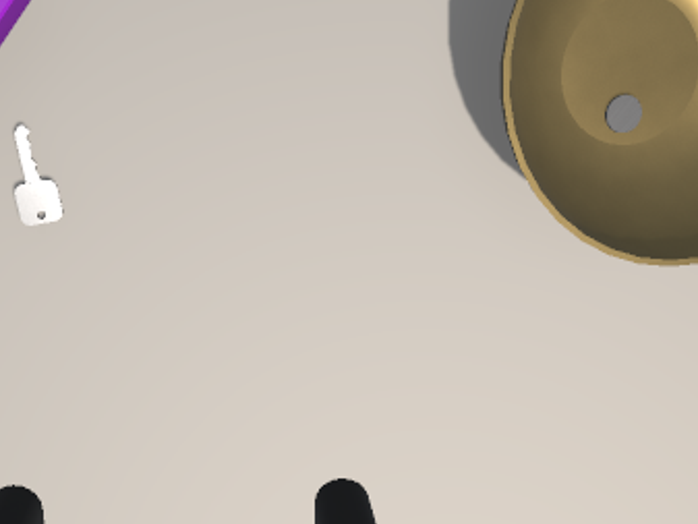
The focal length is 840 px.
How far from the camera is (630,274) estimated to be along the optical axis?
18.27 inches

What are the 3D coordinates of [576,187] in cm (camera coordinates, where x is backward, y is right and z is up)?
(-42.7, 10.8, 3.6)

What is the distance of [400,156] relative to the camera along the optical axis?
41.8cm

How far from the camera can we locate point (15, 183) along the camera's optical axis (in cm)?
37.0

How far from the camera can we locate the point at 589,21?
42.6 cm

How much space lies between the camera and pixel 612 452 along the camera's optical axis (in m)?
0.48

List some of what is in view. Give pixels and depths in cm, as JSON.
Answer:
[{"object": "coin", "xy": [624, 112], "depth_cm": 43.8}, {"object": "key", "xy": [34, 187], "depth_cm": 37.0}]

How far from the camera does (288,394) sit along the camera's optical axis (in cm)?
42.6

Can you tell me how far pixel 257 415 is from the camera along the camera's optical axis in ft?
1.39

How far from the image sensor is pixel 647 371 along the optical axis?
47.8 cm

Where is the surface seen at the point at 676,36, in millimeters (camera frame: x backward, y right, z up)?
(-440, 157, 110)
